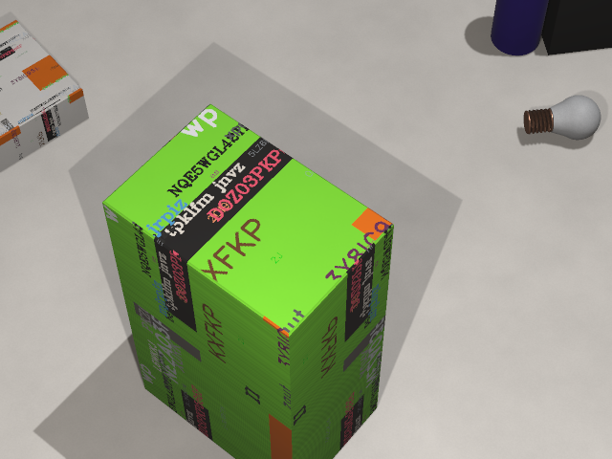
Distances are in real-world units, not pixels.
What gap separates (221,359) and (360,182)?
206 millimetres

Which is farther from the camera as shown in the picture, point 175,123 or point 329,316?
point 175,123

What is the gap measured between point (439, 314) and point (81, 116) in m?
0.236

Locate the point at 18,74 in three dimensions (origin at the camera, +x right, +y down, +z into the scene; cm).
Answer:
(-16.3, -8.8, 75.1)

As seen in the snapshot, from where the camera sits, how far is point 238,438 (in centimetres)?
62.5

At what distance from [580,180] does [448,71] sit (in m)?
0.105

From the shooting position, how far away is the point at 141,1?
0.819 meters

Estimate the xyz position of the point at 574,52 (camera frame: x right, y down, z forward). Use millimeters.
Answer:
(160, -106, 794)

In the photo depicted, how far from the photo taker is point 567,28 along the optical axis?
0.775m

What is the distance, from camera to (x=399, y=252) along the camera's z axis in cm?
71.7

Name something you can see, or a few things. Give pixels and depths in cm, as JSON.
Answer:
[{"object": "box", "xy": [251, 292], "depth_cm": 50.9}]

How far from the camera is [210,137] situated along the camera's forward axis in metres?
0.551

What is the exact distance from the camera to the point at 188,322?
0.562 metres

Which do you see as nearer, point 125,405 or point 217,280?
point 217,280

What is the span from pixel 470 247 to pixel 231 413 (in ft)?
0.599

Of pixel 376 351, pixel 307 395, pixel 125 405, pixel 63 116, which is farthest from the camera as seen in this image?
pixel 63 116

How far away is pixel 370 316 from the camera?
57.0 cm

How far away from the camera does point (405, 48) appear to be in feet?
2.616
